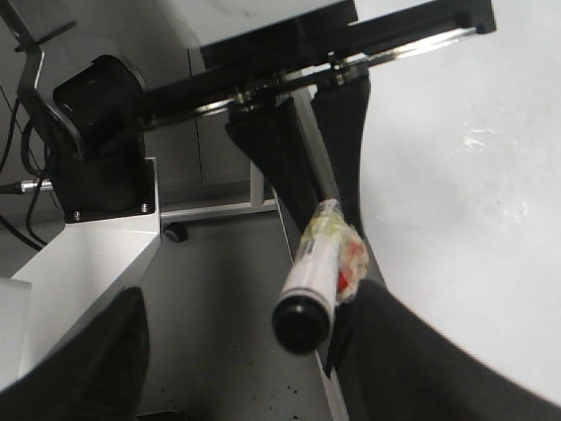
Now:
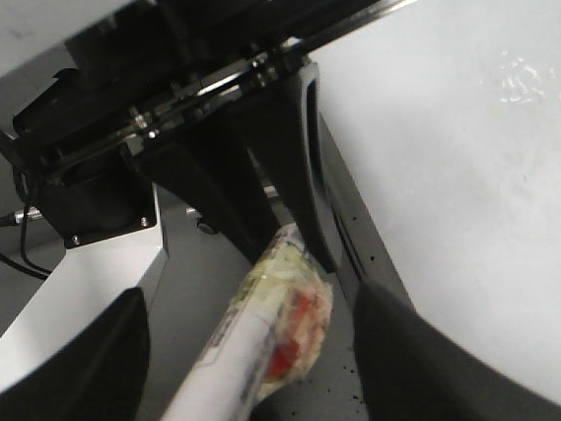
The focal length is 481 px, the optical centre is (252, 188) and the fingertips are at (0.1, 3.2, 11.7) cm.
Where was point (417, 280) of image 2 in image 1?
[399, 280]
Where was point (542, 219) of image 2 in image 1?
[508, 235]
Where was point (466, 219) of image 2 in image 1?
[447, 231]
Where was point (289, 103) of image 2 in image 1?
[362, 99]
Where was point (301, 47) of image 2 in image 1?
[367, 61]
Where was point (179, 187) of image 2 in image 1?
[255, 153]
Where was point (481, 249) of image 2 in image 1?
[456, 257]
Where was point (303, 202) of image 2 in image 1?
[351, 180]
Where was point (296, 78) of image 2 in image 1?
[367, 82]
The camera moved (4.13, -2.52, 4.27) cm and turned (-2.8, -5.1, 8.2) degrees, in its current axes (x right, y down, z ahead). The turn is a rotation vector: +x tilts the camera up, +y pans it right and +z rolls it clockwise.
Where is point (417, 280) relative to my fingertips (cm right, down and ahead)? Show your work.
In image 1: (399, 280)
Lens distortion: small
Without the rotation = (399, 280) rotated by (2.8, 5.1, -8.2) degrees = (456, 233)
Shift in y = 233 - 280 = -47 px
Pixels from centre = 233 - 188 = 45 px
Depth = (focal length · move down - pixels from centre · move ahead) / shift = (481 · (-2.52) - 45 · 4.27) / (-47) = (-1212.12 - 192.15) / (-47) = -1404.27 / (-47) = 29.9 cm
Right of the camera = (x - centre x) · depth / focal length = (417 - 252) · 29.9 / 481 = 10.3 cm
Down from the camera = (y - centre y) · depth / focal length = (280 - 188) · 29.9 / 481 = 5.7 cm
From the fingertips = (right, down, depth) - fingertips = (10.3, 5.7, 29.9) - (0.1, 3.2, 11.7) = (10.2, 2.5, 18.2) cm
If I closed now, would that point be between the fingertips? no
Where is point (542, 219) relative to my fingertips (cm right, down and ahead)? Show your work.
In image 1: (508, 235)
Lens distortion: small
Without the rotation = (508, 235) rotated by (2.8, 5.1, -8.2) degrees = (568, 171)
Shift in y = 171 - 219 = -48 px
Pixels from centre = 171 - 188 = -17 px
Depth = (focal length · move down - pixels from centre · move ahead) / shift = (481 · (-2.52) - (-17) · 4.27) / (-48) = (-1212.12 - (-72.59)) / (-48) = -1139.53 / (-48) = 23.7 cm
Right of the camera ≈ 14.1 cm
Down from the camera ≈ 1.5 cm
From the fingertips = (right, down, depth) - fingertips = (14.1, 1.5, 23.7) - (0.1, 3.2, 11.7) = (14.0, -1.7, 12.0) cm
If I closed now, would that point be between the fingertips? no
